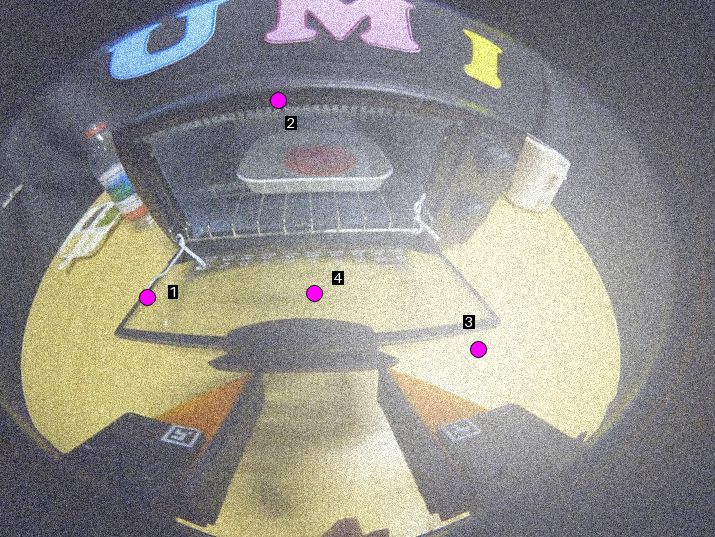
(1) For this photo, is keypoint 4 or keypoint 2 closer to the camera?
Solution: keypoint 2
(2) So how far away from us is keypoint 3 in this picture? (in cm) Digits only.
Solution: 20.7
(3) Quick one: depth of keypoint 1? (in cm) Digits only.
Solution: 19.1
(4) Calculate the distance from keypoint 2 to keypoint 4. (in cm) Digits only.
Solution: 18.6
